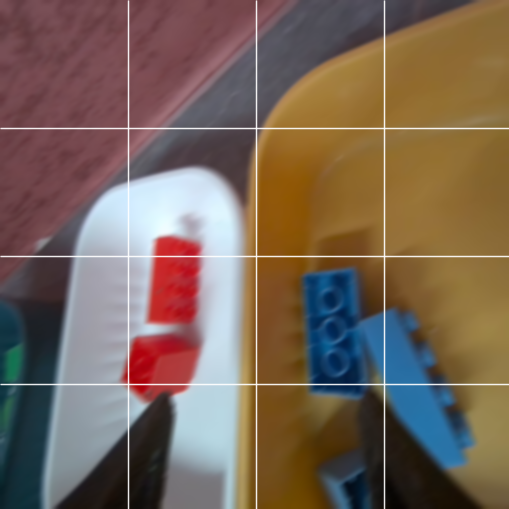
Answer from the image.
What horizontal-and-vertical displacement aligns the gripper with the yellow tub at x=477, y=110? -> Pointing the fingers straight at the yellow tub at x=477, y=110 calls for a shift of 0.117 m to the right and 0.080 m up.
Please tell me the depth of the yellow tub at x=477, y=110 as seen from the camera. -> The distance between the lens and the yellow tub at x=477, y=110 is 0.153 m.
